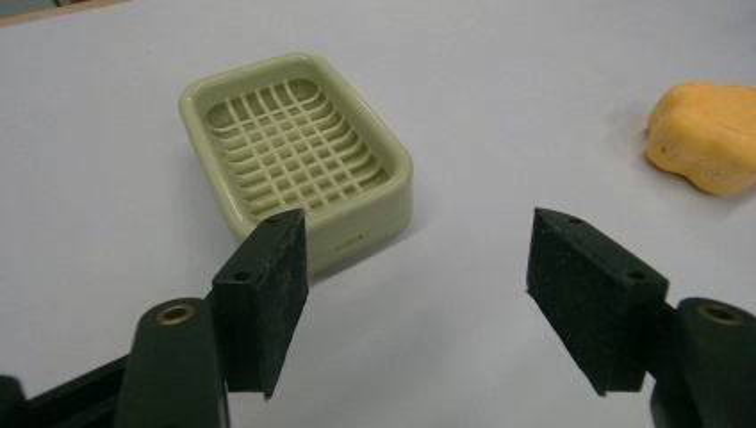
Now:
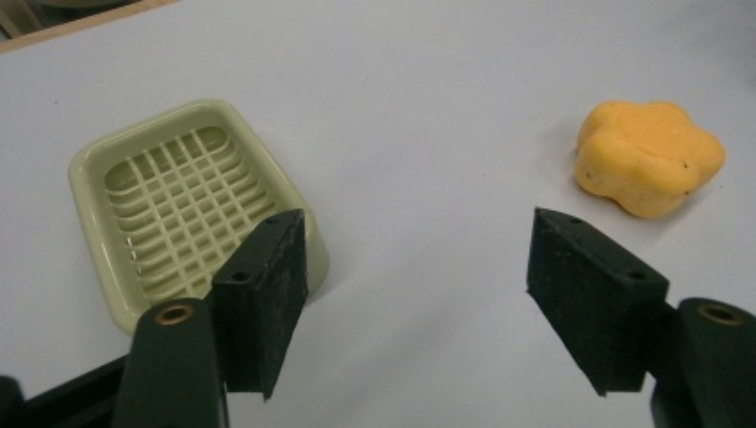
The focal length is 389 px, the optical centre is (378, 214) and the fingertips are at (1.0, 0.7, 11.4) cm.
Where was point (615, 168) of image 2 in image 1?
[693, 142]
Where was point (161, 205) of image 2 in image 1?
[258, 143]
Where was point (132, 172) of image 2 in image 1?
[229, 113]
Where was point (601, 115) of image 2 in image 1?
[680, 93]
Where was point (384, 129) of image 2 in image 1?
[458, 99]
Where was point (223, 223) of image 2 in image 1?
[318, 163]
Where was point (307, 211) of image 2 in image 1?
[405, 157]
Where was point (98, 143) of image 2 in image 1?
[204, 82]
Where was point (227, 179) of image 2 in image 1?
[318, 126]
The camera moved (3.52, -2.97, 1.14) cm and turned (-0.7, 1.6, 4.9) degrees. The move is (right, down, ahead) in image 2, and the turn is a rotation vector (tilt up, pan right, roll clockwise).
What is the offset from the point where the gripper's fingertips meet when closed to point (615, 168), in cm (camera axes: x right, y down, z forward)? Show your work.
In image 1: (693, 142)
Lens distortion: small
Without the rotation = (693, 142) rotated by (0.7, -1.6, -4.9) degrees = (669, 113)
Parallax in y = 113 - 168 = -55 px
Pixels from centre = 113 - 214 = -101 px
Depth = (focal length * move down - pixels from centre * move ahead) / parallax = (389 * (-2.97) - (-101) * 1.14) / (-55) = (-1155.33 - (-115.14)) / (-55) = -1040.19 / (-55) = 18.9 cm
Right of the camera = (x - centre x) * depth / focal length = (615 - 378) * 18.9 / 389 = 11.5 cm
Down from the camera = (y - centre y) * depth / focal length = (168 - 214) * 18.9 / 389 = -2.2 cm
From the fingertips = (right, down, depth) - fingertips = (11.5, -2.2, 18.9) - (1.0, 0.7, 11.4) = (10.5, -2.9, 7.5) cm
Between the fingers? no
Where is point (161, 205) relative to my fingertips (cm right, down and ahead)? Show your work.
In image 1: (258, 143)
Lens distortion: small
Without the rotation = (258, 143) rotated by (0.7, -1.6, -4.9) degrees = (240, 149)
Parallax in x = 240 - 161 = 79 px
Pixels from centre = 240 - 378 = -138 px
Depth = (focal length * move right - pixels from centre * move ahead) / parallax = (389 * 3.52 - (-138) * 1.14) / 79 = (1369.28 - (-157.32)) / 79 = 1526.6 / 79 = 19.3 cm
Right of the camera = (x - centre x) * depth / focal length = (161 - 378) * 19.3 / 389 = -10.8 cm
Down from the camera = (y - centre y) * depth / focal length = (205 - 214) * 19.3 / 389 = -0.4 cm
From the fingertips = (right, down, depth) - fingertips = (-10.8, -0.4, 19.3) - (1.0, 0.7, 11.4) = (-11.8, -1.1, 7.9) cm
Between the fingers? no
